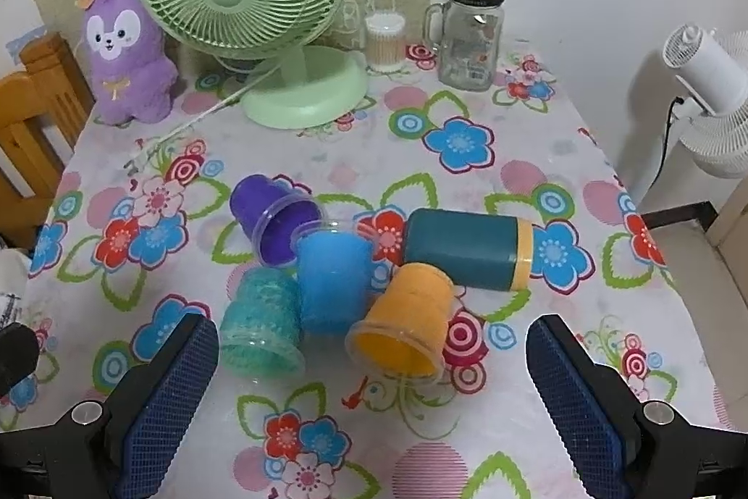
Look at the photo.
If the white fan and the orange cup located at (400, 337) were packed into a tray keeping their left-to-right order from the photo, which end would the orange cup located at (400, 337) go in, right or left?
left
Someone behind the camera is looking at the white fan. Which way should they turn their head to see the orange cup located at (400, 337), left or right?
left
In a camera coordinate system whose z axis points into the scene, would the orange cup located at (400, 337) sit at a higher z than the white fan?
no
